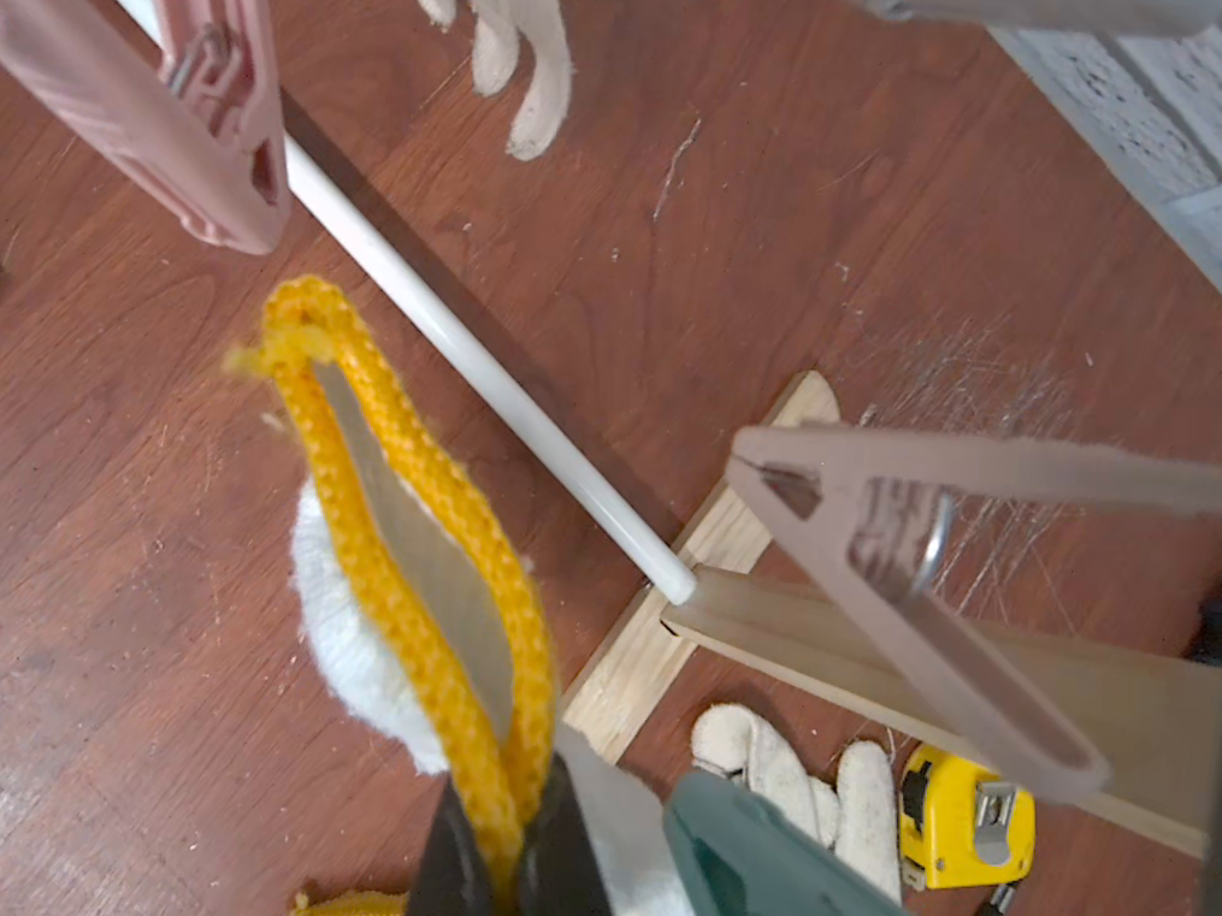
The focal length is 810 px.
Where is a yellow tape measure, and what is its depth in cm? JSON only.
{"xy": [962, 817], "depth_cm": 34.9}
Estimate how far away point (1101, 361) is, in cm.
43.5
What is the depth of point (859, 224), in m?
0.40
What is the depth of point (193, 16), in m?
0.13
